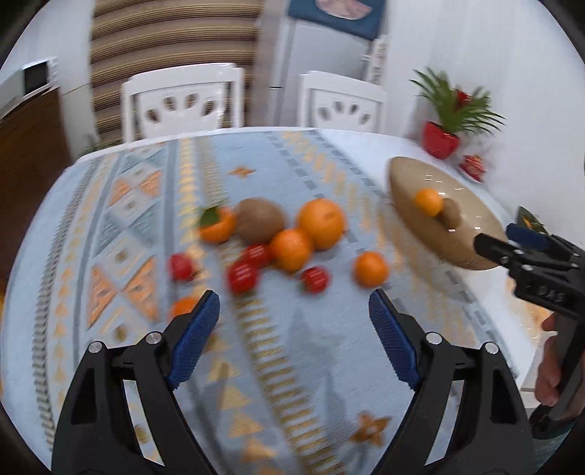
Q1. How wide do my fingers need to spread to hold the kiwi near 260,220? Use a full sentence.
A1. The physical width of the kiwi near 260,220 comes out to 56 mm.

Q2. Tell me which of the kiwi near 260,220 and the patterned blue cloth near 293,365 is more distant from the lens. Use a full sentence.
A2. Out of the kiwi near 260,220 and the patterned blue cloth near 293,365, the one further from the camera is the kiwi.

